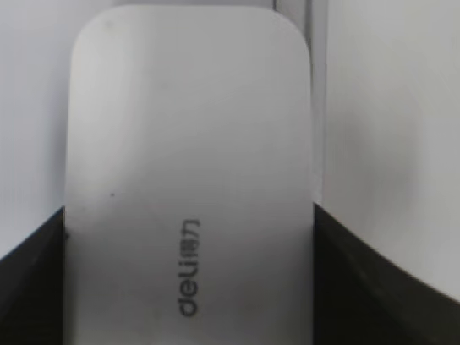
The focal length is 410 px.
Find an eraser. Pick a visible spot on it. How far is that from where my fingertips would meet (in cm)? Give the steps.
Where the fingertips would meet: pixel (187, 230), depth ~ 12.1 cm
Eraser: pixel (190, 141), depth ~ 10.5 cm
Forward = object depth - fingertip depth = 10.5 - 12.1 = -1.6 cm
Right of the fingertips ~ 0.1 cm
Down from the fingertips ~ -2.6 cm
Straight-line distance = sqrt(forward**2 + right**2 + down**2) = sqrt((-1.6)**2 + 0.1**2 + (-2.6)**2) = 3.1 cm
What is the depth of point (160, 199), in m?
0.103
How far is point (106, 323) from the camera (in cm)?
10.0
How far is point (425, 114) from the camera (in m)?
0.156
